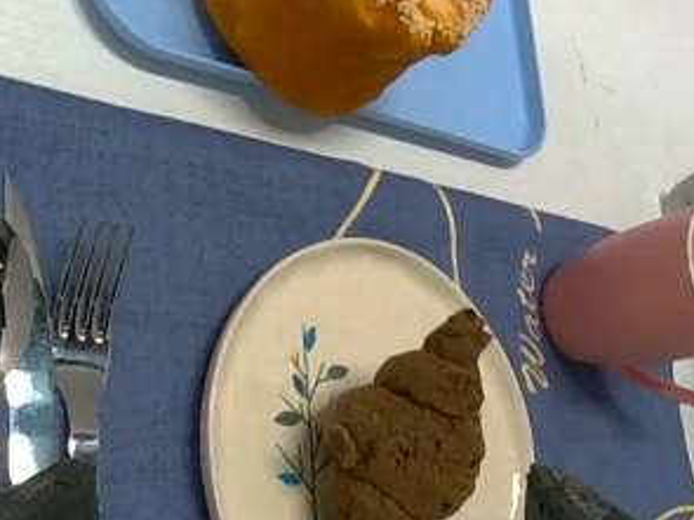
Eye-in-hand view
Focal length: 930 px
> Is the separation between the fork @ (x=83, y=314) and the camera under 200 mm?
no
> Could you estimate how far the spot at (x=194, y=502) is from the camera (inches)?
about 14.1 in
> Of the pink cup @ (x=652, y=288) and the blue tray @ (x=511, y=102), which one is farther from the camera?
the blue tray
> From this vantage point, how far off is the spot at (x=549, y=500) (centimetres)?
about 12.9 cm
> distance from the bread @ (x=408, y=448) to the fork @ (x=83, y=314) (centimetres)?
about 13.8 cm
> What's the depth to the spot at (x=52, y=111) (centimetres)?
about 36.4 cm
